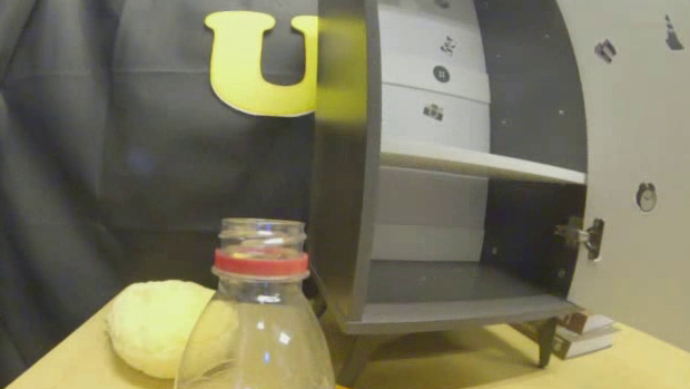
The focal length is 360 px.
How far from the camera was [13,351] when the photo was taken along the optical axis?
51.4cm

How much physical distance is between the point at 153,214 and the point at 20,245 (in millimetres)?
346

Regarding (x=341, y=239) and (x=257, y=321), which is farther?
(x=341, y=239)

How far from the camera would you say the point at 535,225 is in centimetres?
56.7

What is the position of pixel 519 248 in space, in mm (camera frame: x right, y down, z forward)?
(333, 102, 606)

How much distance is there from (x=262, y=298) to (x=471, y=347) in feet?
2.016

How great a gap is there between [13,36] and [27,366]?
995 millimetres

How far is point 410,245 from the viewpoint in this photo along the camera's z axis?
671 mm

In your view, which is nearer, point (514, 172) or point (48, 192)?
point (514, 172)

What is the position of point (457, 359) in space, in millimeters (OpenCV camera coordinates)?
(211, 305, 529)

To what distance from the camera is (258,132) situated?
73.5cm

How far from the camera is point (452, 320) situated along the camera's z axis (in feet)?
1.265

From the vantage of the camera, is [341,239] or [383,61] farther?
[383,61]

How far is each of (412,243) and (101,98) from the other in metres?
0.752

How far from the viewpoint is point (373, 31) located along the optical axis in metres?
0.355

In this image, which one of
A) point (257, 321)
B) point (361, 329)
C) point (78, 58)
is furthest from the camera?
point (78, 58)

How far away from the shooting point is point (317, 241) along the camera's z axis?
589 mm

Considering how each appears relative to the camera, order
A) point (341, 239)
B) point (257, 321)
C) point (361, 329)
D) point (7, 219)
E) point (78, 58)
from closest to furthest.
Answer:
1. point (257, 321)
2. point (361, 329)
3. point (341, 239)
4. point (7, 219)
5. point (78, 58)

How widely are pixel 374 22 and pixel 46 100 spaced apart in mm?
725

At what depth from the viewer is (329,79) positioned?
1.880 ft

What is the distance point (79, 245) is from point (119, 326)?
0.404 metres

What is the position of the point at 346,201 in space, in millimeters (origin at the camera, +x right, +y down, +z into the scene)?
(2, 9, 428)

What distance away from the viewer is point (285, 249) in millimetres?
106
